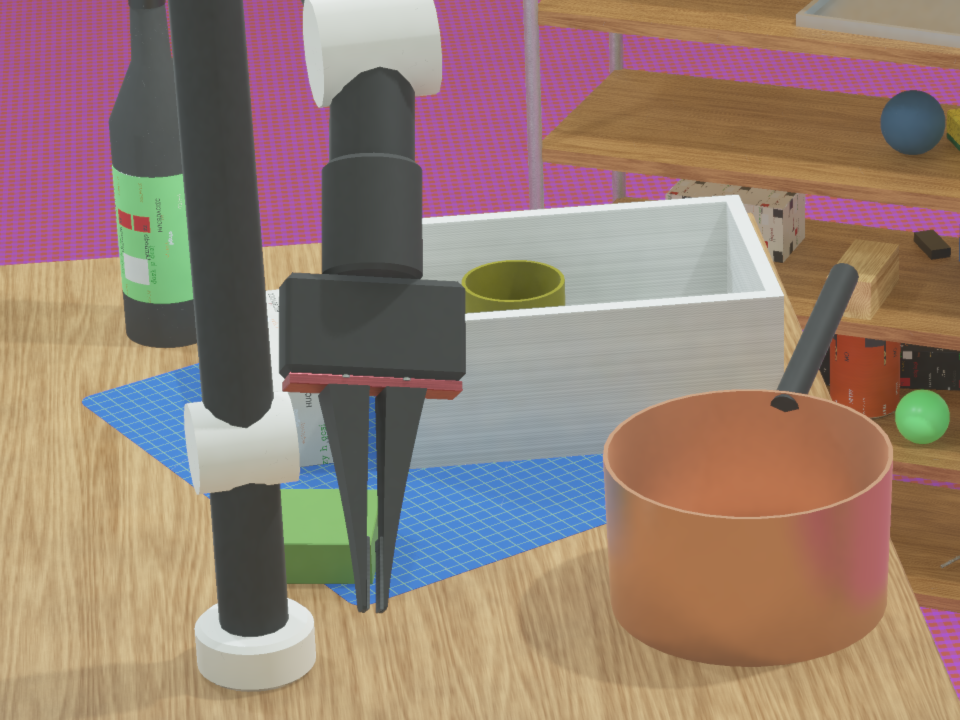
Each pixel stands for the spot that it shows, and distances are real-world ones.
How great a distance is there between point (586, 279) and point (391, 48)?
0.926 m

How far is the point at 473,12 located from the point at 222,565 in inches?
126.61

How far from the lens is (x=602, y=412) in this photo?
2.815 metres

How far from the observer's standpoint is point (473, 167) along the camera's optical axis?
200.21 inches

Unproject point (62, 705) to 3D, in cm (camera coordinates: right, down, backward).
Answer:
(-28.2, 23.4, -251.6)

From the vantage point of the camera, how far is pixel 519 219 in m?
2.947

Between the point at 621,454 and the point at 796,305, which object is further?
the point at 796,305

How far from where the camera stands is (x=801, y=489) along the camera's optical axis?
2676 mm

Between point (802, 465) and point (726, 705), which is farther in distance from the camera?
point (802, 465)

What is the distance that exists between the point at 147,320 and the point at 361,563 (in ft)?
3.411

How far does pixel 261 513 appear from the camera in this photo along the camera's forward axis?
8.152 ft

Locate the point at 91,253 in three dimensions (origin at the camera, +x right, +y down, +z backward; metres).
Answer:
(-0.507, -0.139, -4.862)

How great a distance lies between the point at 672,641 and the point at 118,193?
2.292 feet

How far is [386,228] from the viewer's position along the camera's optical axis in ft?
6.697

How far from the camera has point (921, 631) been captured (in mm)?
2567

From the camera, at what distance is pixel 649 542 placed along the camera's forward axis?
99.29 inches
